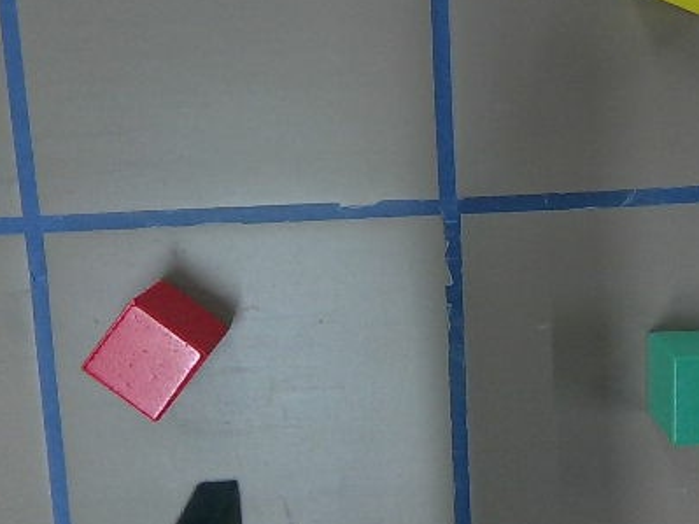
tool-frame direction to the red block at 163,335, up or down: down
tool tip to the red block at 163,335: 31.1 centimetres
